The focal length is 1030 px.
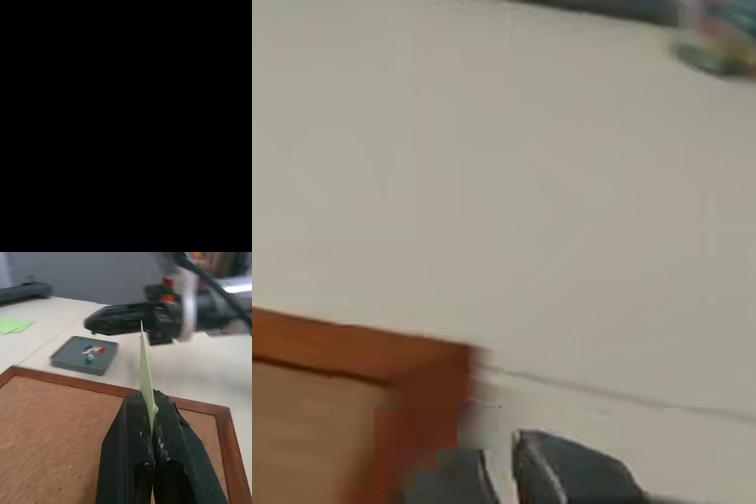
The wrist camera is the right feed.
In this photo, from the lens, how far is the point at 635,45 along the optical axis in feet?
1.504

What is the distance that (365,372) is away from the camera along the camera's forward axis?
226 mm

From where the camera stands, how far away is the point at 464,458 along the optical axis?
0.089 m

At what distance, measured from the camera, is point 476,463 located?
8.7cm
